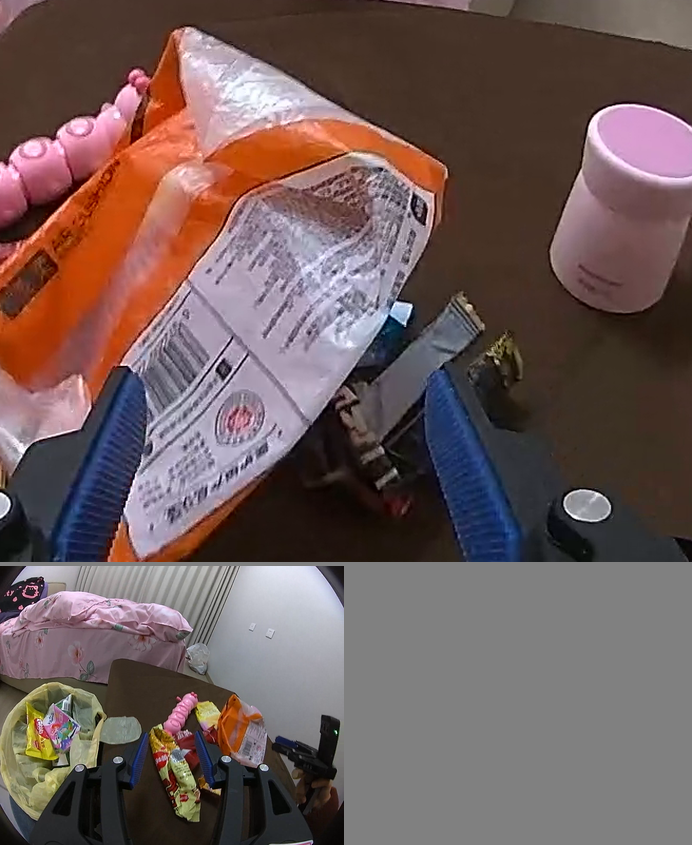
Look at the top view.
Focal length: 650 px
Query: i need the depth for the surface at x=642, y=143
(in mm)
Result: 212 mm from the camera.
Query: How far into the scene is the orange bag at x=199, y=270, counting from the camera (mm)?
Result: The depth is 183 mm.
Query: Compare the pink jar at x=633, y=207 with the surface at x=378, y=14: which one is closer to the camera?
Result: The pink jar at x=633, y=207 is nearer.
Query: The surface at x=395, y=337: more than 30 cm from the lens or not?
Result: No
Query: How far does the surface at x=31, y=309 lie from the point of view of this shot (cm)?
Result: Its depth is about 19.4 cm.
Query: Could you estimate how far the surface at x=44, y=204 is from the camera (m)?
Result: Depth: 0.280 m.
